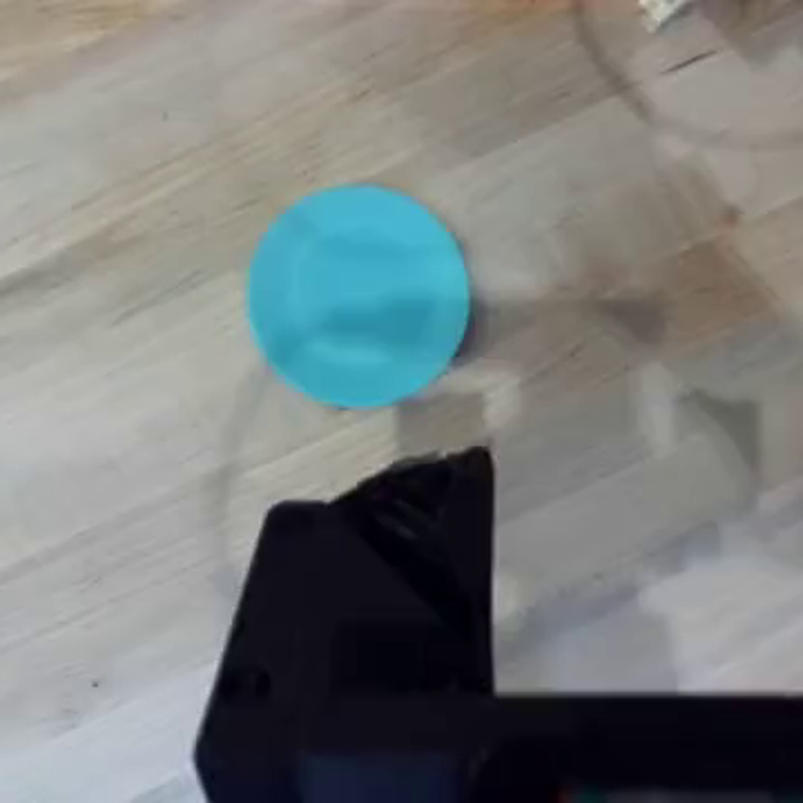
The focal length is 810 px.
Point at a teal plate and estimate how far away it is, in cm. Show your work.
Position in the image: (358, 293)
Endpoints: (246, 297), (469, 297)
Size in pixels = 469 - 246 = 223 px
Actual size ≈ 11.5 cm
Depth = focal length × actual size / size in pixels = 810 × 11.5 / 223 = 41.8 cm
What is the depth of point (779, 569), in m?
0.44
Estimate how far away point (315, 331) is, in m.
0.42
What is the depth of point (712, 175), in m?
0.43
